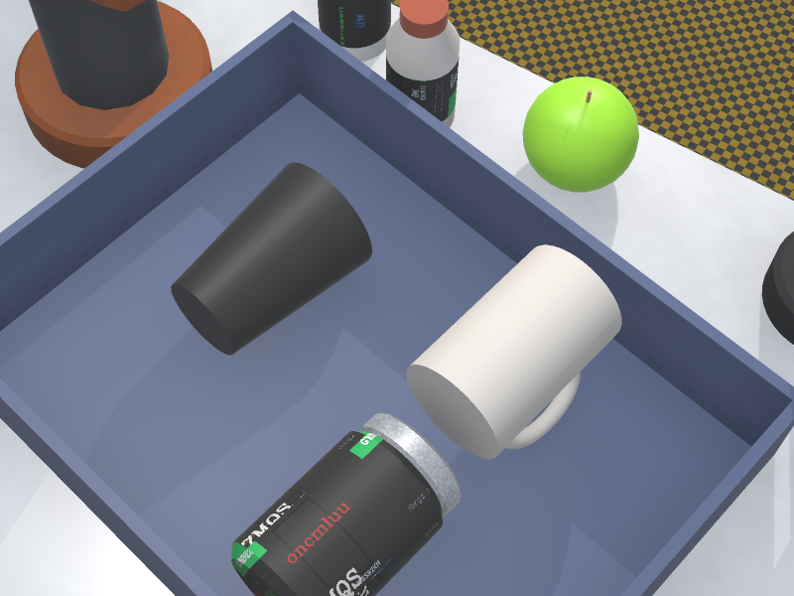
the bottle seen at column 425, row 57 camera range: 80.2 cm
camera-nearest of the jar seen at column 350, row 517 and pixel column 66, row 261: the jar seen at column 350, row 517
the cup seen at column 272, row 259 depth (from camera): 74.1 cm
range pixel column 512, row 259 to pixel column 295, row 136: 17.2 cm
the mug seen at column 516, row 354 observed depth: 67.9 cm
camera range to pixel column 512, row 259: 82.0 cm
